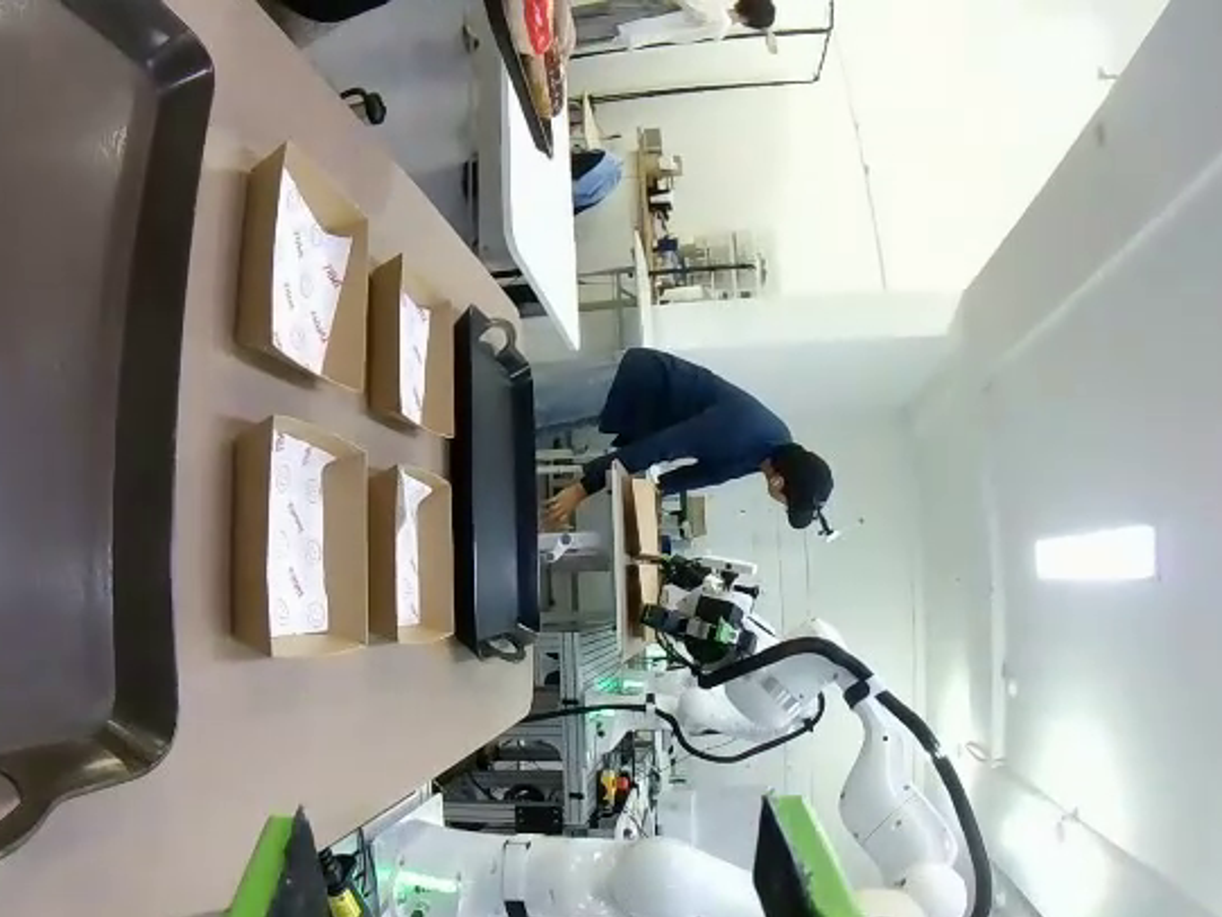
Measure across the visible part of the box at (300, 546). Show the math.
True span ≈ 15.7 cm
Edges: (300, 421), (300, 656)
Apparent span = 656 - 421 = 235 px
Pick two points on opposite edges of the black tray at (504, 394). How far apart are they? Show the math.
True span ≈ 41.2 cm
Edges: (489, 319), (497, 655)
Apparent span = sqrt((497 - 489)^2 + (655 - 319)^2) = 336 px
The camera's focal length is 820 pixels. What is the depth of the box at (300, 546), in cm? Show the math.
Depth = focal length * true span / apparent span = 820 * 15.7 / 235 = 54.8 cm
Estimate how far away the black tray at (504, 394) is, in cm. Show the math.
Depth = focal length * true span / apparent span = 820 * 41.2 / 336 = 100.5 cm
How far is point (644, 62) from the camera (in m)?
4.67
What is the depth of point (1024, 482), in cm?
340.2
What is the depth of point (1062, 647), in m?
2.98
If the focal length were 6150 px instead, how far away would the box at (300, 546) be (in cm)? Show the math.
Depth = focal length * true span / apparent span = 6150 * 15.7 / 235 = 410.9 cm
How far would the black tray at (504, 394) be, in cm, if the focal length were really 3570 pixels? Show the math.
Depth = focal length * true span / apparent span = 3570 * 41.2 / 336 = 437.8 cm
